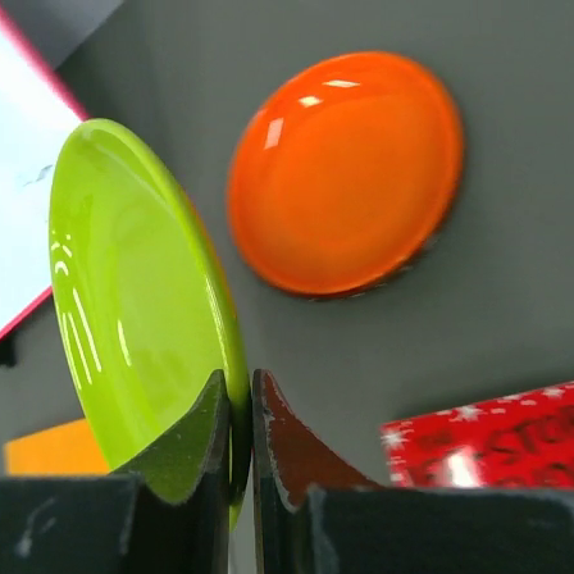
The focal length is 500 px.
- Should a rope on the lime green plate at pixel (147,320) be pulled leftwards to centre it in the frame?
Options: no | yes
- no
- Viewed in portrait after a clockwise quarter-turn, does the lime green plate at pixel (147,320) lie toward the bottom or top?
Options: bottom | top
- top
